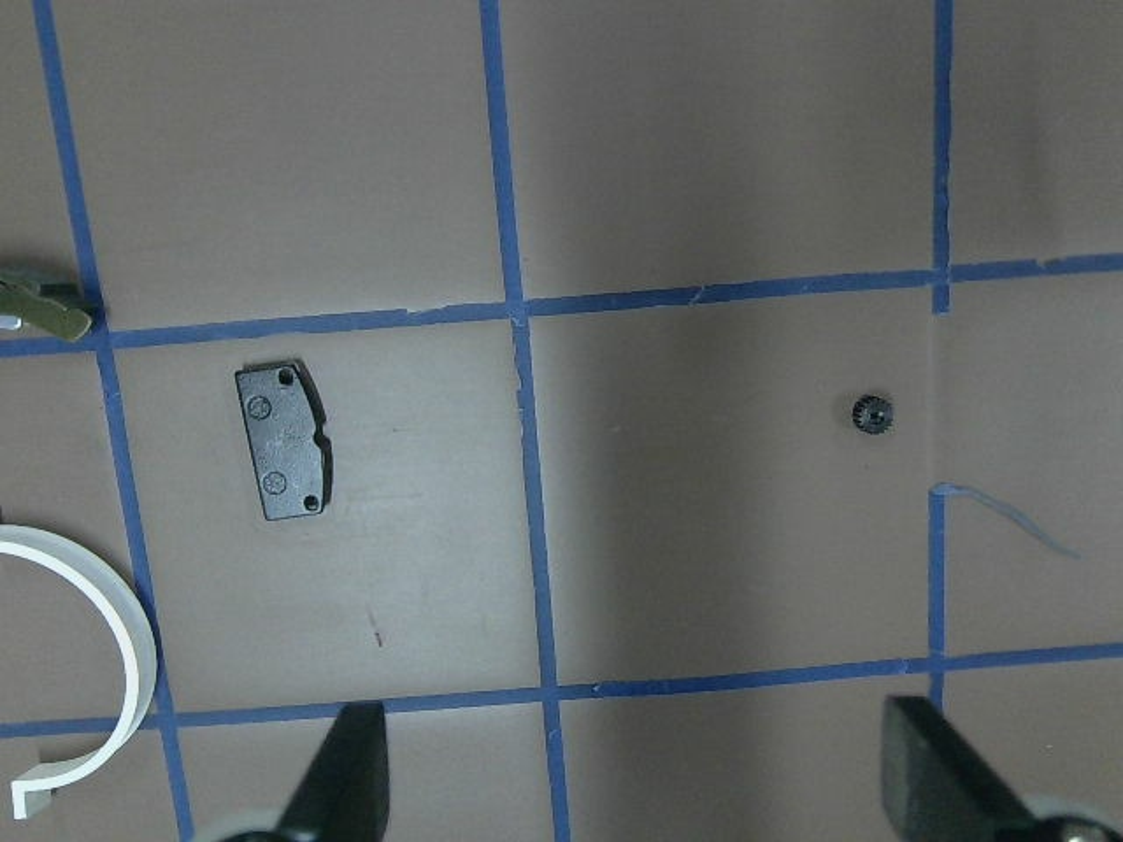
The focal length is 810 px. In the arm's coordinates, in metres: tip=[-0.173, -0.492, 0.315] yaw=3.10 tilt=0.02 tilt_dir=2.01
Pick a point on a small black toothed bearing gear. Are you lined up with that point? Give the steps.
Small black toothed bearing gear: at (871, 413)
Where the gripper would land: (585, 448)
Offset right in the picture ≈ 0.165 m
Offset up in the picture ≈ 0.018 m
Picture right, in the arm's axes = (cos(yaw), sin(yaw)) = (cos(3.10), sin(3.10)) = (-0.999, 0.042)
Picture up, in the arm's axes = (-sin(yaw), cos(yaw)) = (-0.042, -0.999)
Move = offset right · picture right + offset up · picture up = 0.165 · (-0.999, 0.042) + 0.018 · (-0.042, -0.999) = (-0.166, -0.011) m
New position = tip + move = (-0.173, -0.492) + (-0.166, -0.011) = (-0.339, -0.503) m
Length of the move = √((-0.166)² + (-0.011)²) = 0.166 m
Lined up (within 0.02 m)? 0.166 ≥ 0.02, so no
